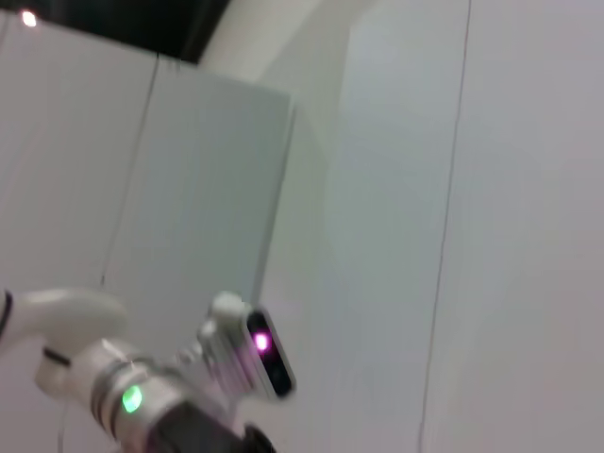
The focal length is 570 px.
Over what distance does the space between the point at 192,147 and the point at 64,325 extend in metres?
0.931

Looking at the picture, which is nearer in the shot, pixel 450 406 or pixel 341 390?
pixel 450 406

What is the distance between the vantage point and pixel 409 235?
0.737 m

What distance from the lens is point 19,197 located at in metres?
1.206

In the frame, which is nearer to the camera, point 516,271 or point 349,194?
point 516,271

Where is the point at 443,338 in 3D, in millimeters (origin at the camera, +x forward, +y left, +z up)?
(626, -147, -120)

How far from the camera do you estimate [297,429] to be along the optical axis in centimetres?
89.3

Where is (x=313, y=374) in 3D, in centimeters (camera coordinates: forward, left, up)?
(89.2, -0.8, -22.7)

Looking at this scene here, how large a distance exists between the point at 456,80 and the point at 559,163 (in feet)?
0.763

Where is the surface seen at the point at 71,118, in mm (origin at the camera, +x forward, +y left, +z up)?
(1252, 515, 239)

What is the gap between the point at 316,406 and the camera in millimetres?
854

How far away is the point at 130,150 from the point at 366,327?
2.491ft

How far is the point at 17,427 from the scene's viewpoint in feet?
3.728

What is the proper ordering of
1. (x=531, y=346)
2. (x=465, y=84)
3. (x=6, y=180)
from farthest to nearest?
(x=6, y=180)
(x=465, y=84)
(x=531, y=346)

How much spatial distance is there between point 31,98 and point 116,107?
0.171 metres

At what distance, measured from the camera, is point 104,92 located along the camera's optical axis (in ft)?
4.198

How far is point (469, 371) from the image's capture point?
1.900 ft

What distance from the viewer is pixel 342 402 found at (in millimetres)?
788

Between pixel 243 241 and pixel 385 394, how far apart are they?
71.0 centimetres

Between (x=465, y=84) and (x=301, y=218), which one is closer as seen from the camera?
(x=465, y=84)

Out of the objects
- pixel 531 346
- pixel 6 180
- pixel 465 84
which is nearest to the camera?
pixel 531 346

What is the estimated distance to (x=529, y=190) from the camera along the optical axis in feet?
1.851

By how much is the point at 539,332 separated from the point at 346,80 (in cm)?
67.8
